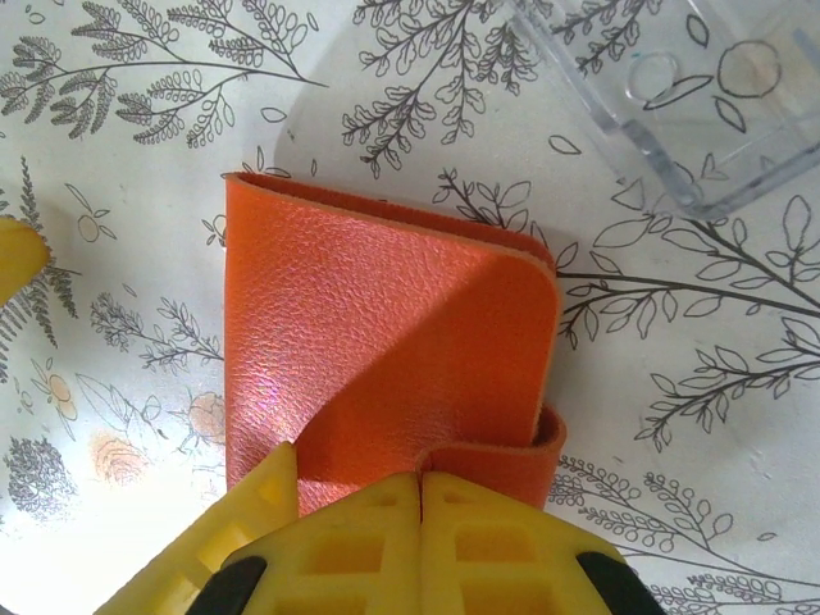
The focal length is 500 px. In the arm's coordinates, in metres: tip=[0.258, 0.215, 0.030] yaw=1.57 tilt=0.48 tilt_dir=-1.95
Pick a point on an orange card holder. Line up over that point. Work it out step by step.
Orange card holder: pixel (385, 333)
Spot straight below the gripper: (458, 446)
Offset right in the picture ≈ -0.008 m
Offset up in the picture ≈ 0.029 m
Picture right, in the arm's axes = (cos(yaw), sin(yaw)) = (cos(1.57), sin(1.57)) = (0.001, 1.000)
Picture up, in the arm's axes = (-sin(yaw), cos(yaw)) = (-1.000, 0.001)
Move = offset right × picture right + offset up × picture up = -0.008 × (0.001, 1.000) + 0.029 × (-1.000, 0.001) = (-0.029, -0.008) m
Target = tip + move = (0.258, 0.215) + (-0.029, -0.008) = (0.229, 0.207) m
Distance to move = √((-0.029)² + (-0.008)²) = 0.030 m
Lined up to begin with (within 0.02 m)? 0.030 ≥ 0.02, so no
